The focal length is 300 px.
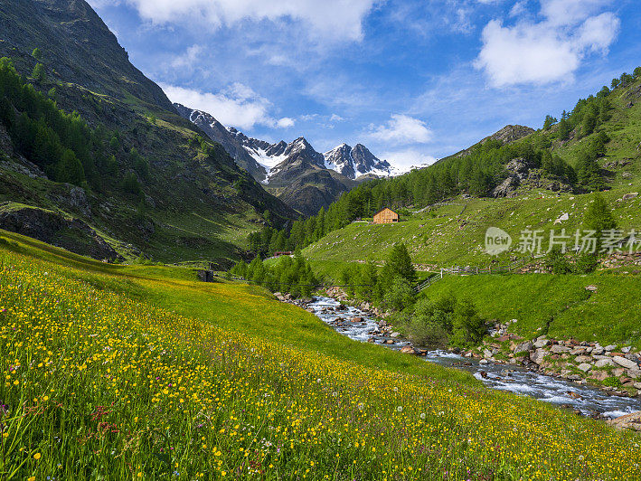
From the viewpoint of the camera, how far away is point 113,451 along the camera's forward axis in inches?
138

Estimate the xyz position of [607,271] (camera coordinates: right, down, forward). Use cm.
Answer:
(4375, 482, 4507)

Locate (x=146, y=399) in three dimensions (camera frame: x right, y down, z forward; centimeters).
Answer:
(-323, 295, 559)

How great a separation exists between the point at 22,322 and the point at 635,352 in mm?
44902

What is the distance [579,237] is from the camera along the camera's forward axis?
5654 centimetres

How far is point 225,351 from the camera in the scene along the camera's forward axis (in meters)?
10.4

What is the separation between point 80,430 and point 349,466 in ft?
12.6

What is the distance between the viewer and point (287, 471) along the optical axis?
4.49 meters

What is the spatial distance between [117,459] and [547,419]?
19797 mm

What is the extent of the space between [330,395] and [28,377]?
7.10m

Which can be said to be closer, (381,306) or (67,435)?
(67,435)

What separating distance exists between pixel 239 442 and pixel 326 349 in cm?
2124

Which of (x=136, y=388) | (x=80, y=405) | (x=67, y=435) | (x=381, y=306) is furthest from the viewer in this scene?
(x=381, y=306)

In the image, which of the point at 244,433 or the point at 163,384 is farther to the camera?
the point at 163,384

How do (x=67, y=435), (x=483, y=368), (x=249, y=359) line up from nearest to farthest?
(x=67, y=435), (x=249, y=359), (x=483, y=368)

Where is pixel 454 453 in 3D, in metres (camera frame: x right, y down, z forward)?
(3.05, 4.85, 6.76)

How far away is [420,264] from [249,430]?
254 ft

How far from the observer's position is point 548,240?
61.2 metres

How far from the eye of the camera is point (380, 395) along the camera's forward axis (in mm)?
10873

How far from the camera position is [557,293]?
40267 millimetres

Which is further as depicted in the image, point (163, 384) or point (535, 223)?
point (535, 223)

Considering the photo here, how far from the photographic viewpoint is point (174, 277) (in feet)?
192

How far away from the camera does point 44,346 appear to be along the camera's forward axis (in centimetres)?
575
